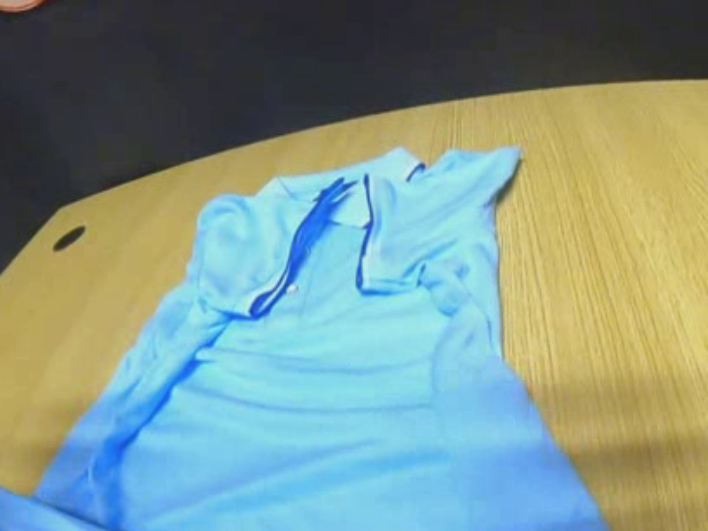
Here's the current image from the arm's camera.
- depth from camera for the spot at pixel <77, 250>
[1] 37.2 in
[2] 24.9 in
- 2
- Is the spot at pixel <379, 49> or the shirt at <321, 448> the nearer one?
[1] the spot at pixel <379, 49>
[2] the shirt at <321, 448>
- 2
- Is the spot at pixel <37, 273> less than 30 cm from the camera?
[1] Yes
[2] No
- 2
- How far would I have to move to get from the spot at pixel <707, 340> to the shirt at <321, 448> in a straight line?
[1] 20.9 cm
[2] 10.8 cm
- 1
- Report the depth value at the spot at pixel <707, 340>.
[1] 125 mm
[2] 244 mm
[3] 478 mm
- 2
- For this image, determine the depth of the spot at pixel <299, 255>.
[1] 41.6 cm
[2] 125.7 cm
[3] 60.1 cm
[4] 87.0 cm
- 1
